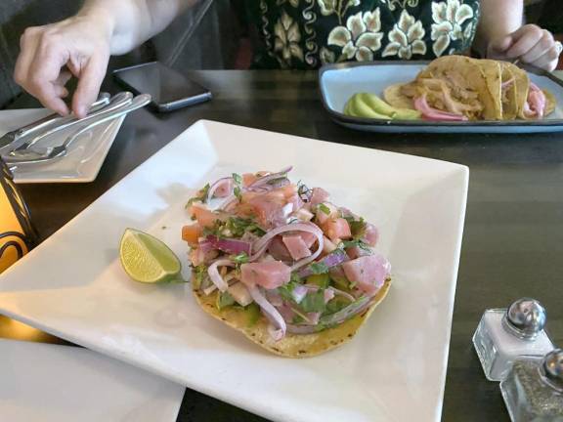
Q1. Figure out the length of the silver fork at (x=70, y=139). Give it in meters.
A1. 0.154

Q2. Do you think the silver knife at (x=75, y=121) or the soft tortilla at (x=290, y=339) is closer to the camera?
A2. soft tortilla

Q3. Which one is more distant from the lens: the black smartphone at (x=161, y=86) or the silver fork at (x=70, y=139)?
A3. black smartphone

Q4. How far into the scene is the salt shaker at (x=510, y=336), counting from the camera? Give it in meters.
A4. 0.531

Q5. In three-dimensional space, how far apart are the silver fork at (x=70, y=139) and the black smartphone at (x=161, y=86)? Give it in meters.
A5. 0.179

